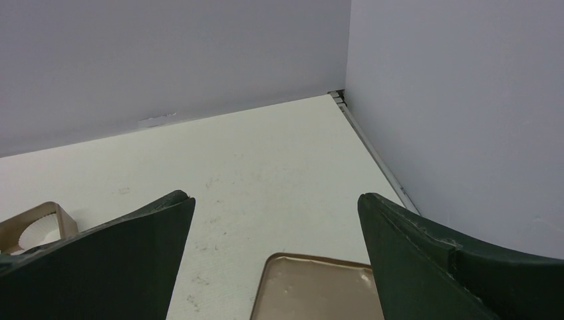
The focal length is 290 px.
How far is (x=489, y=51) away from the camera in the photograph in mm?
340

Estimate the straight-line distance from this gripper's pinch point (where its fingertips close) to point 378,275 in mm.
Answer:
61

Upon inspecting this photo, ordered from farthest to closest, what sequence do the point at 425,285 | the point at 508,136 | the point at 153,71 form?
the point at 153,71 → the point at 508,136 → the point at 425,285

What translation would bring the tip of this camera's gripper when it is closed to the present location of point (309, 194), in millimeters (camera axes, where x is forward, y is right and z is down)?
(385, 58, 46)

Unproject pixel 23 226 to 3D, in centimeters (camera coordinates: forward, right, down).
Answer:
(49.8, -44.8, 11.6)

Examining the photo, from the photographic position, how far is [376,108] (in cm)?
64.8

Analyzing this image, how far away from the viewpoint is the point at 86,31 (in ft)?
1.945

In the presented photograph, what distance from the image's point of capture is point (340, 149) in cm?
61.5

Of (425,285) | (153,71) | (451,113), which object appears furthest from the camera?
(153,71)

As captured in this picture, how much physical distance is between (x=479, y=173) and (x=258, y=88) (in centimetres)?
53.7

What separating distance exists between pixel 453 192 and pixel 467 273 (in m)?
0.448

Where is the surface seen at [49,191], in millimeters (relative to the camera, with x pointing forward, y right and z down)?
(600, -485, 67)

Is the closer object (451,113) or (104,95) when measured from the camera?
(451,113)

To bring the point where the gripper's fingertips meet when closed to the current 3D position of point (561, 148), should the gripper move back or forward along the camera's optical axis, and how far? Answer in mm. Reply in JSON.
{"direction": "forward", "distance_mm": 134}

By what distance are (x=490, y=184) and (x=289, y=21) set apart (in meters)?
0.516

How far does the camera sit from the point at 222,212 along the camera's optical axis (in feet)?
1.711

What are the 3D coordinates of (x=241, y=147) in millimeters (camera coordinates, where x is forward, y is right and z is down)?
(650, -87, -28)

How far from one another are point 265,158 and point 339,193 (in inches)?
6.92

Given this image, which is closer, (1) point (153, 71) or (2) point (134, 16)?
(2) point (134, 16)

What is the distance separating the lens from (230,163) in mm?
614

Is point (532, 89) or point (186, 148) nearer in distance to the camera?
point (532, 89)

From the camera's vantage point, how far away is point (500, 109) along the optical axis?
341mm

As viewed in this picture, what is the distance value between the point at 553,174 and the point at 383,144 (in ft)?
1.177

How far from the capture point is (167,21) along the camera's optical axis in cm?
61.1

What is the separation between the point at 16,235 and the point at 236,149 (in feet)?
1.383

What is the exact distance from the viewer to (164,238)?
0.115m

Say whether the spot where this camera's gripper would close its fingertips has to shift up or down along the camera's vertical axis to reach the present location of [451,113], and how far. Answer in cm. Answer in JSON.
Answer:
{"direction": "up", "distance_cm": 8.6}
